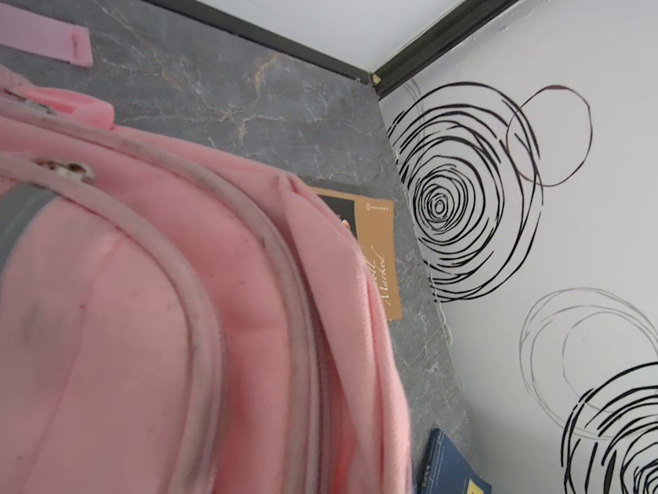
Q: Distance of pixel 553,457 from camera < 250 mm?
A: no
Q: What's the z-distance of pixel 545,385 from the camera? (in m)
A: about 0.555 m
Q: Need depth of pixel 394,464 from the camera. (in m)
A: about 0.084 m
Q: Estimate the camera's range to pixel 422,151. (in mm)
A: about 690 mm
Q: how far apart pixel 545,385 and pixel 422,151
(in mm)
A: about 397 mm
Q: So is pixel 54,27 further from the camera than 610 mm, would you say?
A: no
